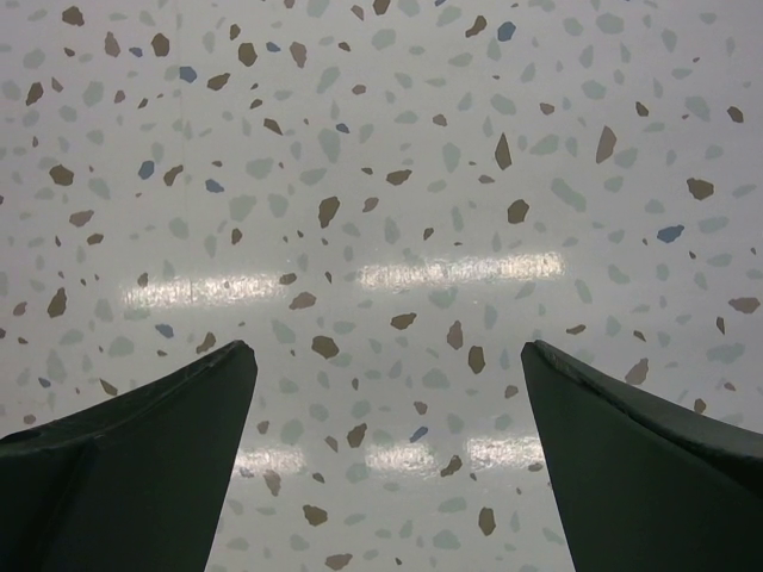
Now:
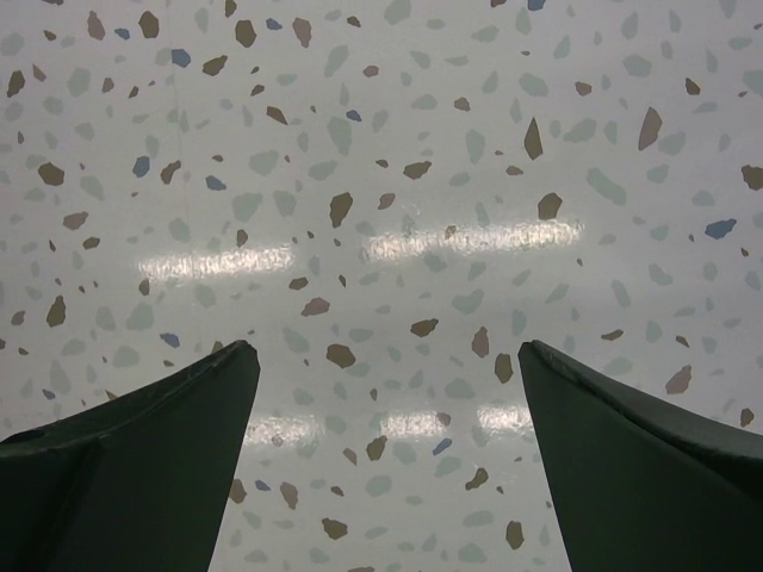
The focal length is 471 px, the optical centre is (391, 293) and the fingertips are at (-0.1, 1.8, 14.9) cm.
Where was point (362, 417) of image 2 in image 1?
[344, 405]
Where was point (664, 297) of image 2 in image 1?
[622, 295]
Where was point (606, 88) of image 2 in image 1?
[566, 109]
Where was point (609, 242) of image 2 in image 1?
[572, 244]
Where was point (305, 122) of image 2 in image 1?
[299, 132]
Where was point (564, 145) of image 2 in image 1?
[530, 158]
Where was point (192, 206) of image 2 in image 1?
[191, 207]
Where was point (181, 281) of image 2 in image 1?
[178, 276]
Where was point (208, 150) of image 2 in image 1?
[208, 156]
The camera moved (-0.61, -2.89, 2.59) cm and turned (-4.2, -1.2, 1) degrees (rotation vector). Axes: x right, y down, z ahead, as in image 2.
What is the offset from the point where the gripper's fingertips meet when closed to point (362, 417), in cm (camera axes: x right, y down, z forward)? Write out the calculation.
Same point in image 1: (344, 405)
Lens distortion: small
Without the rotation = (344, 405) rotated by (4.2, 1.2, -1) degrees = (356, 370)
Disparity in y = 370 - 417 = -47 px
Pixels from centre = 370 - 293 = 77 px
Depth = (focal length * move down - pixels from centre * move ahead) / disparity = (471 * (-2.89) - 77 * 2.59) / (-47) = (-1361.19 - 199.43) / (-47) = -1560.62 / (-47) = 33.2 cm
Right of the camera = (x - centre x) * depth / focal length = (362 - 391) * 33.2 / 471 = -2.0 cm
Down from the camera = (y - centre y) * depth / focal length = (417 - 293) * 33.2 / 471 = 8.7 cm
Offset = (right, down, depth) - fingertips = (-2.0, 8.7, 33.2) - (-0.1, 1.8, 14.9) = (-1.9, 6.9, 18.3) cm
Between the fingers? no
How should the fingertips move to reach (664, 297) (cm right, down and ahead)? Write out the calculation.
Same point in image 1: (622, 295)
Lens distortion: small
Without the rotation = (622, 295) rotated by (4.2, 1.2, -1) degrees = (635, 256)
Disparity in y = 256 - 297 = -41 px
Pixels from centre = 256 - 293 = -37 px
Depth = (focal length * move down - pixels from centre * move ahead) / disparity = (471 * (-2.89) - (-37) * 2.59) / (-41) = (-1361.19 - (-95.83)) / (-41) = -1265.36 / (-41) = 30.9 cm
Right of the camera ~ 18.2 cm
Down from the camera ~ 0.3 cm
Offset = (right, down, depth) - fingertips = (18.2, 0.3, 30.9) - (-0.1, 1.8, 14.9) = (18.3, -1.5, 16.0) cm
Between the fingers? no
